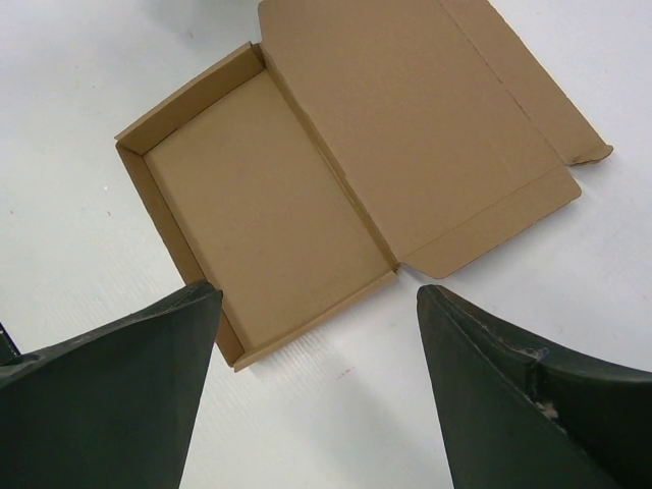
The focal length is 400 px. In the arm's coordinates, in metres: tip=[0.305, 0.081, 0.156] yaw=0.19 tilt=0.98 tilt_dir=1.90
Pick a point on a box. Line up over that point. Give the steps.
Box: pixel (388, 132)
Where the gripper would land: (359, 286)
Offset right in the image ≈ 0.022 m
Offset up in the image ≈ 0.106 m
Image right, in the arm's axes = (cos(yaw), sin(yaw)) = (cos(0.19), sin(0.19)) = (0.982, 0.189)
Image up, in the arm's axes = (-sin(yaw), cos(yaw)) = (-0.189, 0.982)
Move = offset right × image right + offset up × image up = 0.022 × (0.982, 0.189) + 0.106 × (-0.189, 0.982) = (0.002, 0.108) m
Goal = tip + move = (0.305, 0.081) + (0.002, 0.108) = (0.307, 0.189) m
Length of the move = √(0.002² + 0.108²) = 0.108 m
Lined up before moving (within 0.02 m)? 0.108 ≥ 0.02, so no
